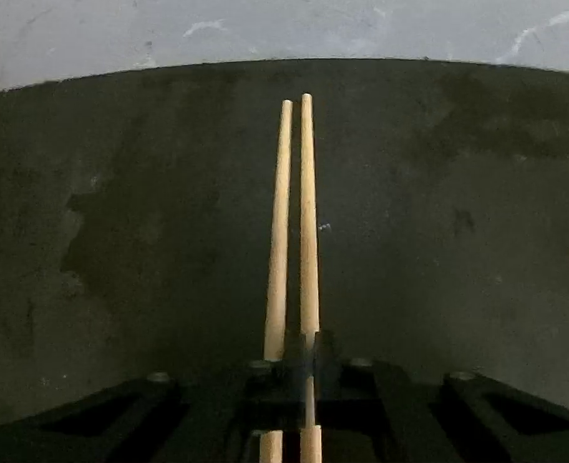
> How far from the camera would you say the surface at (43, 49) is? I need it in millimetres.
242 mm.
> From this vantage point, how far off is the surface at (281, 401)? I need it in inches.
3.4 in.
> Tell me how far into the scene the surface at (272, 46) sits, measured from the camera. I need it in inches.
9.7 in.
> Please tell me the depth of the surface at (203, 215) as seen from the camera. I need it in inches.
8.2 in.
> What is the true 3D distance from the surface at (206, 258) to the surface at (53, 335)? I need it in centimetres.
7.9 cm.
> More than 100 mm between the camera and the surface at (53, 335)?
Yes.
